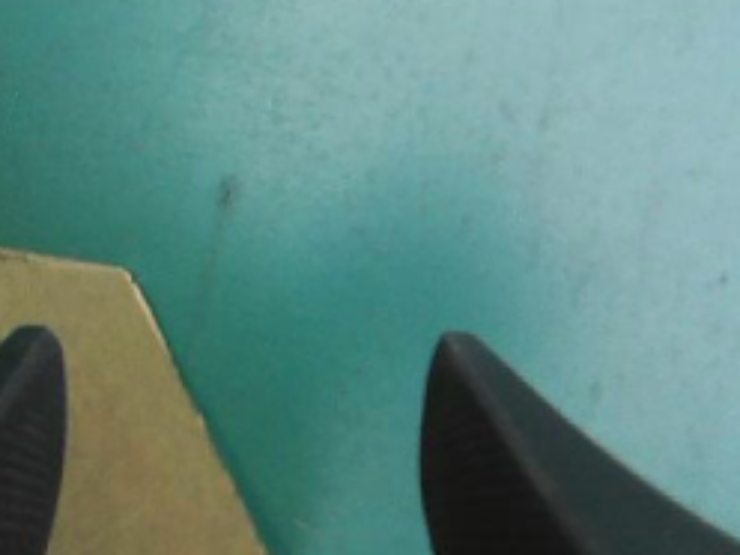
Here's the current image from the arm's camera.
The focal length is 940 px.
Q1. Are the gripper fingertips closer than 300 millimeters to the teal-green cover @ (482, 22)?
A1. Yes

